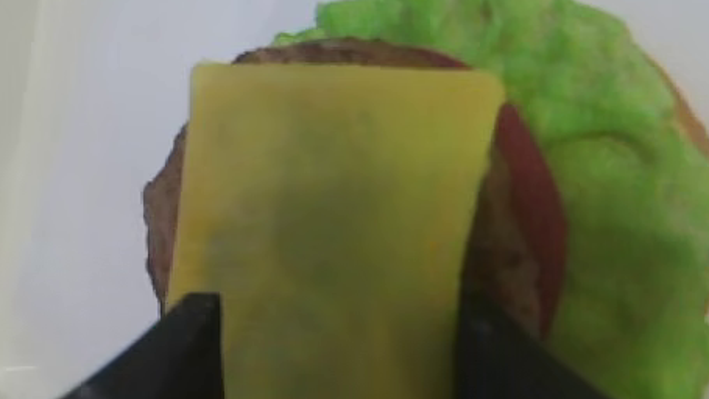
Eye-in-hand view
**Question:** Want to know: the lettuce near (597, 217) or the cheese near (321, 310), nearer the gripper tips?
**Answer:** cheese

